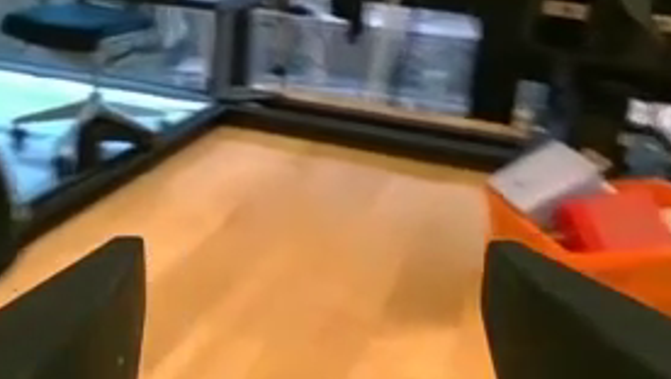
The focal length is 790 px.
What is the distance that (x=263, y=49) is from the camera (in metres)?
2.43

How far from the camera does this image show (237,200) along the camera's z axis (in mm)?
652

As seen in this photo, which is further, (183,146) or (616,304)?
(183,146)

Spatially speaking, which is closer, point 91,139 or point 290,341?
point 290,341

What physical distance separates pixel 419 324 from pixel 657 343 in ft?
1.41

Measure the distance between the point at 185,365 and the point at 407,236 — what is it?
24.3 centimetres

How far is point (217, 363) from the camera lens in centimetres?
43.5

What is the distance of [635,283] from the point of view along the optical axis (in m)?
0.51

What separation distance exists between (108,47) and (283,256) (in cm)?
245.5

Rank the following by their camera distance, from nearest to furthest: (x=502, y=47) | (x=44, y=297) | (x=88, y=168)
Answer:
(x=44, y=297) → (x=88, y=168) → (x=502, y=47)

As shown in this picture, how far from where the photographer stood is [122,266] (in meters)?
0.09

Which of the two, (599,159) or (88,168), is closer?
(88,168)

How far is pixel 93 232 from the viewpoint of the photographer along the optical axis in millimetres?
564

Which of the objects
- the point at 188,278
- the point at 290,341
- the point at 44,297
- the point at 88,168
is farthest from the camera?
the point at 88,168

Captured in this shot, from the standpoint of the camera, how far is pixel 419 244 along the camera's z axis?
0.62 m

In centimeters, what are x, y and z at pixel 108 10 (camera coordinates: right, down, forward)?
(-84.8, -66.3, 281.2)

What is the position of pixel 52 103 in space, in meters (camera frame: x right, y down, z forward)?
(-1.294, -0.391, 3.439)

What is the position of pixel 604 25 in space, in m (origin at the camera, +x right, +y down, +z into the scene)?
(0.183, -0.114, 0.561)

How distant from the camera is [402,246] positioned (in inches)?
23.92

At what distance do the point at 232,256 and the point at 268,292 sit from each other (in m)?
0.05

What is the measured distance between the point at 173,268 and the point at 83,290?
0.46m

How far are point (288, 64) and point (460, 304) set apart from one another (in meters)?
1.98

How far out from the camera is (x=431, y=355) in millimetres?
473
